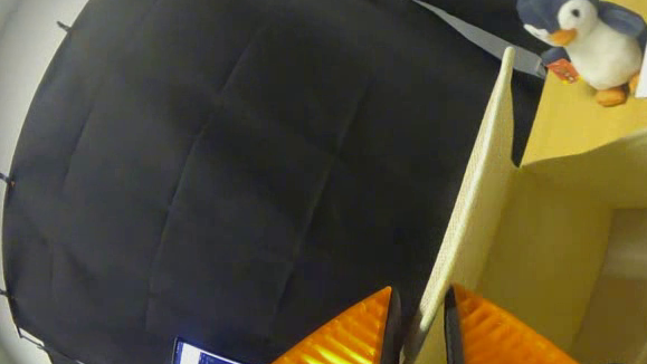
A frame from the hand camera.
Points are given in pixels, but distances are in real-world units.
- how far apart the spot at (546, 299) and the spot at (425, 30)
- about 0.958 meters
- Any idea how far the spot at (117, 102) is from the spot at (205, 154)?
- about 0.364 meters
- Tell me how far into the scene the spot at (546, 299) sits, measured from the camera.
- about 0.301 meters
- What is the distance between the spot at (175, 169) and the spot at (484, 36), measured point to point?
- about 1.073 meters
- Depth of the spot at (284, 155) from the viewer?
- about 1.006 meters
